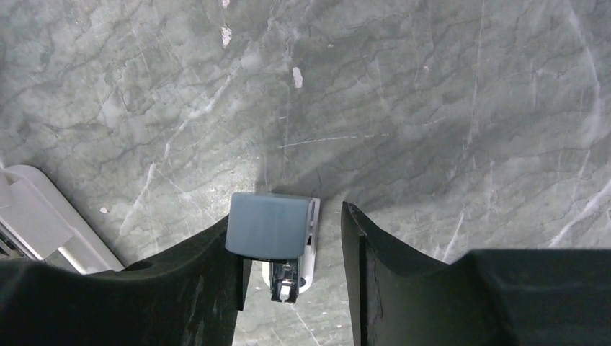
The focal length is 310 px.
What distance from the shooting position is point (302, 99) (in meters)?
0.131

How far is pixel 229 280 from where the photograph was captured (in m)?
0.103

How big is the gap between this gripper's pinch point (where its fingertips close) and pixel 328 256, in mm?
37

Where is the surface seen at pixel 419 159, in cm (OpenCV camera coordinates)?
(4.8, -0.5, 13.8)

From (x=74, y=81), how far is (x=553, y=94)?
20.0 centimetres

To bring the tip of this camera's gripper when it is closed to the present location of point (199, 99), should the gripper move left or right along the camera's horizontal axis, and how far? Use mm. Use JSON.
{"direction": "left", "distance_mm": 42}

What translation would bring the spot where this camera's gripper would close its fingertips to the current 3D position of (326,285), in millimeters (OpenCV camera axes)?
(14, 46, 30)

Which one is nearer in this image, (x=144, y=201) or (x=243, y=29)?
(x=243, y=29)

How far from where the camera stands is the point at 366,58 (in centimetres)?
12.1

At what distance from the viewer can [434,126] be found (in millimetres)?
131

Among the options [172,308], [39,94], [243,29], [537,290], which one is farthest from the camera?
[39,94]

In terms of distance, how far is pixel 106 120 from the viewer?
0.143m

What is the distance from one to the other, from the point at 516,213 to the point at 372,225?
0.271 feet

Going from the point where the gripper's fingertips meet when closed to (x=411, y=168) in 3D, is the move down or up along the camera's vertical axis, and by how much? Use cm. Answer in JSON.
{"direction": "up", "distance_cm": 2.0}

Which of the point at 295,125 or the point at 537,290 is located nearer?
the point at 537,290

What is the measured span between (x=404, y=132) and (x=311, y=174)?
4.6 centimetres

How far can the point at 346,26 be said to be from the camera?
116 millimetres

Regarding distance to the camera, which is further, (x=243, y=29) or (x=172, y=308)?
(x=243, y=29)

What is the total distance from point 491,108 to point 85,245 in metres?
0.211

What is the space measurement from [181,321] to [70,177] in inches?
5.49

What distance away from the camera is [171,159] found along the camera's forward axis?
15.0cm

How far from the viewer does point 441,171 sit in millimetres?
140

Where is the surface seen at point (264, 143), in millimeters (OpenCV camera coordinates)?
(-21, -13, 141)

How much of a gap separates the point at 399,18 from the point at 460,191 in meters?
0.080

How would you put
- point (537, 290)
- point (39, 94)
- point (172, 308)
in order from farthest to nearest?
point (39, 94), point (172, 308), point (537, 290)

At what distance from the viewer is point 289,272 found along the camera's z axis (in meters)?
0.149

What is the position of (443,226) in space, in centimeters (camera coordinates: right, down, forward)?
(6.5, 2.7, 15.3)
